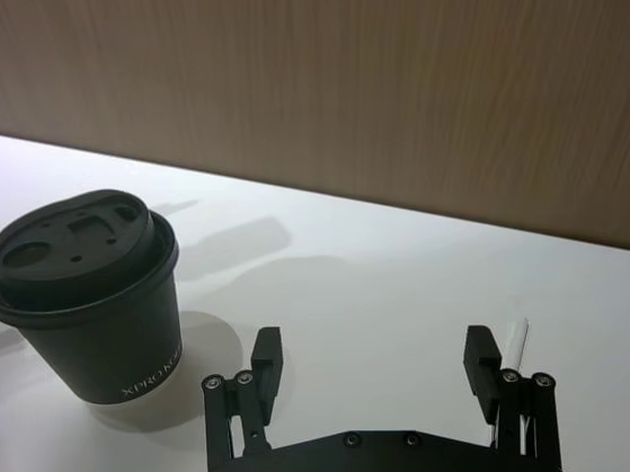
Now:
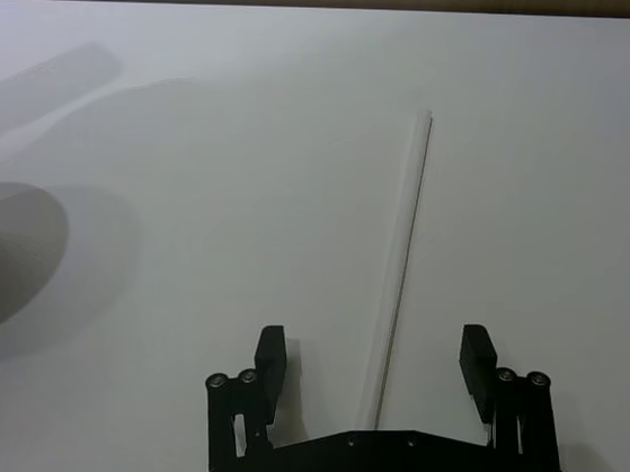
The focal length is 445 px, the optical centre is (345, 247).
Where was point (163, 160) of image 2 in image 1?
[316, 322]
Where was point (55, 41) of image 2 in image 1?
[249, 215]
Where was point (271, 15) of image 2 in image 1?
[406, 220]
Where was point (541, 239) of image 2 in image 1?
[622, 455]
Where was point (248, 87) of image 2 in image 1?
[384, 275]
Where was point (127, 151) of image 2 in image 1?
[291, 309]
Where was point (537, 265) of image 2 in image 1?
out of view
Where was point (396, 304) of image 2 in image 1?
out of view
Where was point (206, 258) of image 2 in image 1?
[342, 409]
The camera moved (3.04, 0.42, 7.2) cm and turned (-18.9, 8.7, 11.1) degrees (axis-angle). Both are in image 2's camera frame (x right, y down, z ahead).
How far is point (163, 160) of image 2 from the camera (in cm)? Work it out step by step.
Match in image 1: (316, 322)
Lens distortion: small
Without the rotation = (316, 322) rotated by (18.9, -8.7, -11.1) degrees = (248, 186)
Shift in x = 248 - 163 = 85 px
Pixels from centre = 248 - 345 = -97 px
Depth = (focal length · move right - pixels from centre · move ahead) / shift = (445 · 3.04 - (-97) · 7.2) / 85 = (1352.8 - (-698.4)) / 85 = 2051.2 / 85 = 24.1 cm
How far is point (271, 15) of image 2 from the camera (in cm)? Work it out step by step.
Match in image 1: (406, 220)
Lens distortion: small
Without the rotation = (406, 220) rotated by (18.9, -8.7, -11.1) degrees = (318, 60)
Shift in x = 318 - 271 = 47 px
Pixels from centre = 318 - 345 = -27 px
Depth = (focal length · move right - pixels from centre · move ahead) / shift = (445 · 3.04 - (-27) · 7.2) / 47 = (1352.8 - (-194.4)) / 47 = 1547.2 / 47 = 32.9 cm
